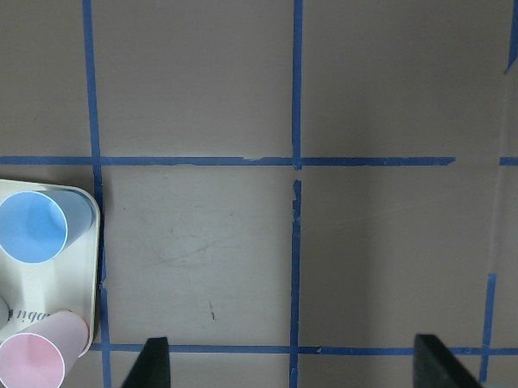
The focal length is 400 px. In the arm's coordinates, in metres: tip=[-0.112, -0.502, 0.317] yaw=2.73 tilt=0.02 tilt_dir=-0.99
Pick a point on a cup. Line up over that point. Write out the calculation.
Cup: at (37, 222)
Spot straight below the gripper: (274, 220)
Gap right in the picture ≈ -0.275 m
Gap up in the picture ≈ 0.008 m
Picture right, in the arm's axes = (cos(yaw), sin(yaw)) = (cos(2.73), sin(2.73)) = (-0.916, 0.400)
Picture up, in the arm's axes = (-sin(yaw), cos(yaw)) = (-0.400, -0.916)
Move = gap right * picture right + gap up * picture up = -0.275 * (-0.916, 0.400) + 0.008 * (-0.400, -0.916) = (0.249, -0.117) m
New position = tip + move = (-0.112, -0.502) + (0.249, -0.117) = (0.137, -0.619) m
Length of the move = sqrt(0.249^2 + (-0.117)^2) = 0.275 m
Lined up before moving (within 0.02 m)? 0.275 >= 0.02, so no
